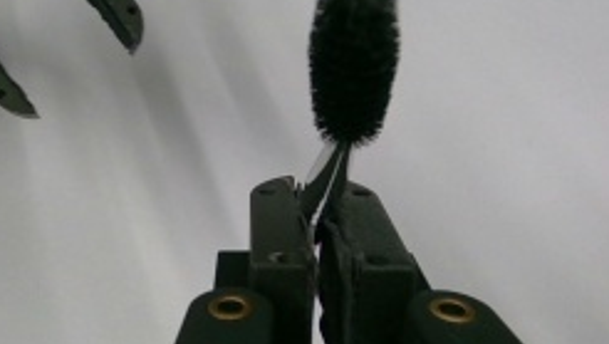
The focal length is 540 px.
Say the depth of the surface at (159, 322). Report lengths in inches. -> 9.5 inches.
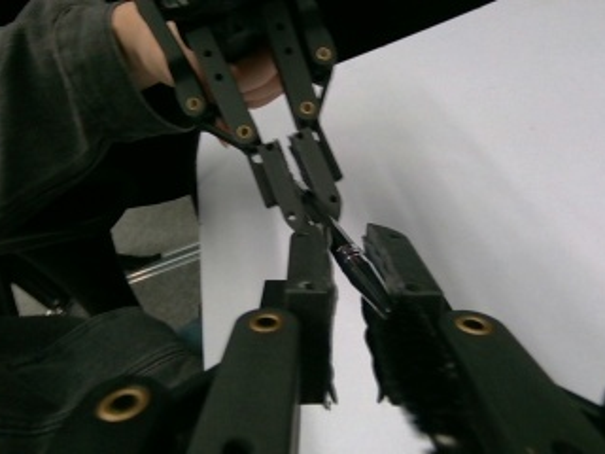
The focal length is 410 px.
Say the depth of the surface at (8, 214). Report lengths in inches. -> 12.5 inches.
